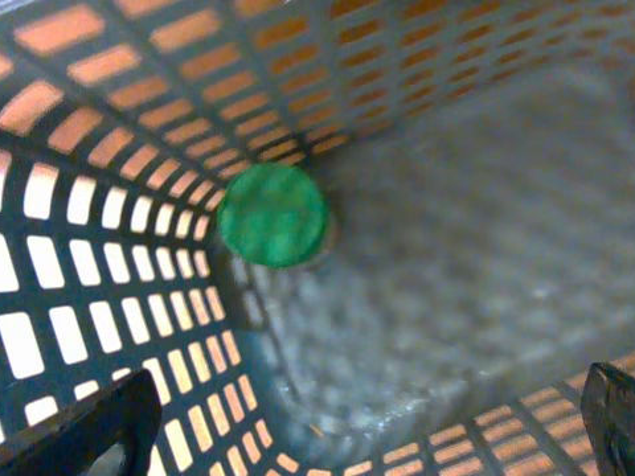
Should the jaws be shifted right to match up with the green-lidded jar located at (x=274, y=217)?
Nope.

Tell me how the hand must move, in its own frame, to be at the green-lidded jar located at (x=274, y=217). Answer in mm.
62 mm left; 34 mm down; 176 mm forward.

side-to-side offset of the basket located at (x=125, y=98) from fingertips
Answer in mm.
119 mm left.

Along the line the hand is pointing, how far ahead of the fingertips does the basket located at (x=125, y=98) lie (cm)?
14.3 cm.

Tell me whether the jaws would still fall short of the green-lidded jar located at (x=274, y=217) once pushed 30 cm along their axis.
Nope.

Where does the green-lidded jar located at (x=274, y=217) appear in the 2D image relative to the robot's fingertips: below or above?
Above.

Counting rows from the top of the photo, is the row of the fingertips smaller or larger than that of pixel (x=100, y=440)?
Smaller.

